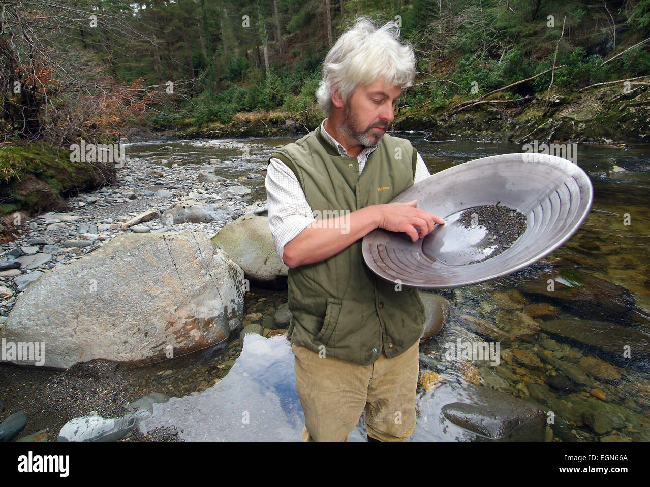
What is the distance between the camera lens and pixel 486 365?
3.33 metres

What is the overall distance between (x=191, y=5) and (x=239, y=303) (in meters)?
40.7

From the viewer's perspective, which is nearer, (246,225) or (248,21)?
(246,225)

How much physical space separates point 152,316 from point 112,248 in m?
0.82

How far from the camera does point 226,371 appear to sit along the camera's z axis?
3233 mm

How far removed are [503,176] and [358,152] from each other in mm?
694

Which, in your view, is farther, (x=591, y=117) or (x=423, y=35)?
(x=423, y=35)

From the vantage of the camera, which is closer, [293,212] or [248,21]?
[293,212]

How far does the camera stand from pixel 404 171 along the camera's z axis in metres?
1.77

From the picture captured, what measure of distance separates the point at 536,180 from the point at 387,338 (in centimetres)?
95

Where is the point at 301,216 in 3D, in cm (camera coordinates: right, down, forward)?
(-9, -11, 145)

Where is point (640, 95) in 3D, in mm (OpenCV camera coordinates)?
(9558, -4497, 11179)

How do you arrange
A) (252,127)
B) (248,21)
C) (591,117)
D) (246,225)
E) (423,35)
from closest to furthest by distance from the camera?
(246,225) → (591,117) → (423,35) → (252,127) → (248,21)

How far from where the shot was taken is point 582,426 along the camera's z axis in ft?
8.88

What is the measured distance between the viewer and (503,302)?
431cm

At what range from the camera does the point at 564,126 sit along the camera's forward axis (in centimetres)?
1189

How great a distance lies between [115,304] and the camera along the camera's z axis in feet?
10.4

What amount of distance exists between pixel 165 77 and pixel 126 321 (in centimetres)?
3191

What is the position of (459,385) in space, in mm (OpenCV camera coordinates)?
(1128, 1189, 3084)

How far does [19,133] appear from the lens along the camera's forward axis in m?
7.09

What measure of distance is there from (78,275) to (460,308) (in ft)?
12.8

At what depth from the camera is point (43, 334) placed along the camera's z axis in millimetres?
3018

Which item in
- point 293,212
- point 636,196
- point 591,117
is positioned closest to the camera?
point 293,212
